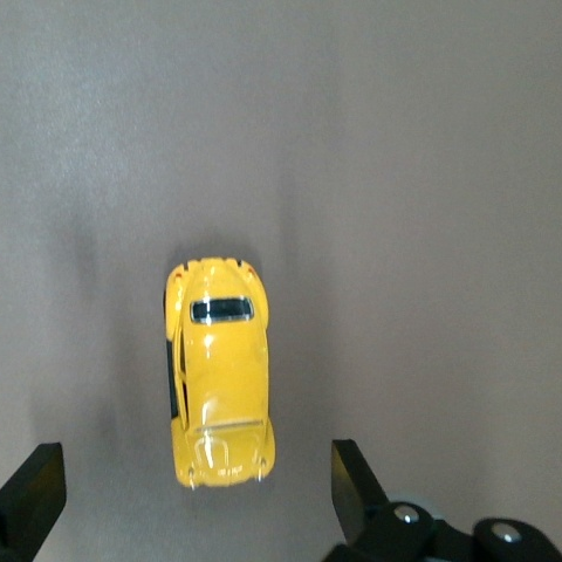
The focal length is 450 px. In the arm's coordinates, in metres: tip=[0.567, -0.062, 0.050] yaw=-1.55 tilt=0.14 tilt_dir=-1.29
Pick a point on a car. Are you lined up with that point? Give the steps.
Car: pixel (219, 372)
Going straight down, the gripper lands at: (194, 417)
Offset right in the image ≈ 0.011 m
Offset up in the image ≈ 0.019 m
Image right, in the arm's axes = (cos(yaw), sin(yaw)) = (cos(-1.55), sin(-1.55)) = (0.021, -1.000)
Image up, in the arm's axes = (-sin(yaw), cos(yaw)) = (1.000, 0.021)
Move = offset right * image right + offset up * image up = 0.011 * (0.021, -1.000) + 0.019 * (1.000, 0.021) = (0.019, -0.011) m
New position = tip + move = (0.567, -0.062) + (0.019, -0.011) = (0.586, -0.073) m
Distance to move = sqrt(0.019^2 + (-0.011)^2) = 0.022 m
Lined up (within 0.02 m)? 0.022 >= 0.02, so no
